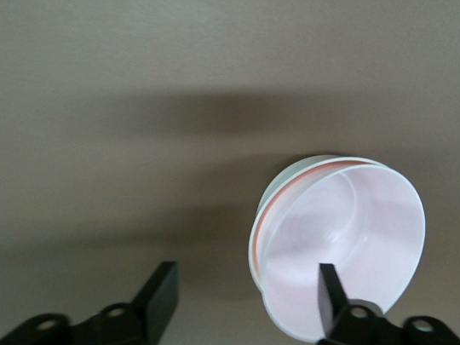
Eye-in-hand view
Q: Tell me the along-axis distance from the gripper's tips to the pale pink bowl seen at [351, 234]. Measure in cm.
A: 9.4 cm along the approach axis.
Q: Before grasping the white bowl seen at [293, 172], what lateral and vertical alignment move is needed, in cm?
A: The offset is 2.7 cm right and 4.3 cm up.
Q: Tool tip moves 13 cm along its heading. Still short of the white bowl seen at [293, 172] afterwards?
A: no
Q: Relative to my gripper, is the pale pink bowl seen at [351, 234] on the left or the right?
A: Pretty sure it's right.
